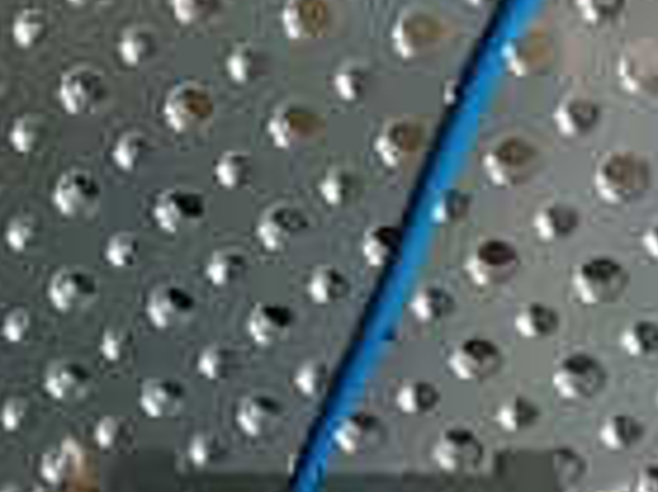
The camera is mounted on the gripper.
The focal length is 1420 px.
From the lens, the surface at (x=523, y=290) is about 268 mm away.
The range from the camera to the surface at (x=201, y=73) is 261 mm.
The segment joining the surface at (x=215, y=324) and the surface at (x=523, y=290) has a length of 60 mm.
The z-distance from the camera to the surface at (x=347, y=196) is 268 mm.
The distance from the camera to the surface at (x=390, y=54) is 256 mm.
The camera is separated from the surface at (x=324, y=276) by 276 mm.
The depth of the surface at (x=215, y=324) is 278 mm.
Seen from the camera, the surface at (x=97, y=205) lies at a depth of 273 mm.
